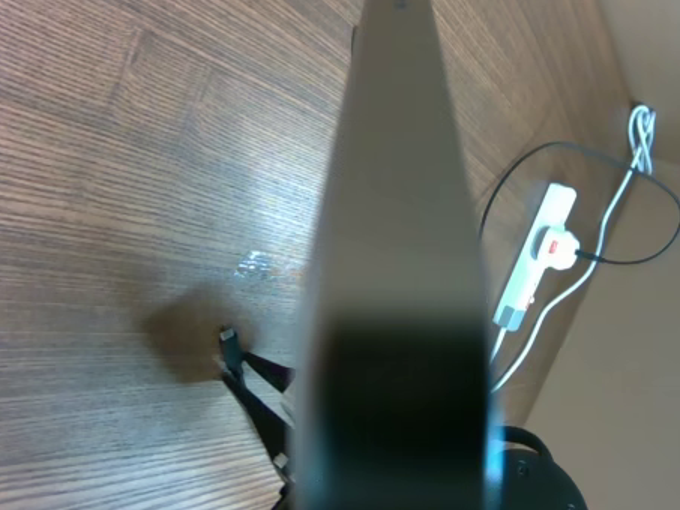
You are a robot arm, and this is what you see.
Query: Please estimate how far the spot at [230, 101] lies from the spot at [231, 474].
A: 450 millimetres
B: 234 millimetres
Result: B
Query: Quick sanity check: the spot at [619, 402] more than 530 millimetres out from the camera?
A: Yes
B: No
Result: A
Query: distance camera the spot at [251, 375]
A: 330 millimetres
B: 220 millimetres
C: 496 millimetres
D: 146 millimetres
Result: A
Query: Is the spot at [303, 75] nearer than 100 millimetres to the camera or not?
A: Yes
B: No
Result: B
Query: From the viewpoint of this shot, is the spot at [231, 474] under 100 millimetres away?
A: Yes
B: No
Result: A
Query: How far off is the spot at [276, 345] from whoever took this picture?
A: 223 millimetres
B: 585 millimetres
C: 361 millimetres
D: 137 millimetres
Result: C
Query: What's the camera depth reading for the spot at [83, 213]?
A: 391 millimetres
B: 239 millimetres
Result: B
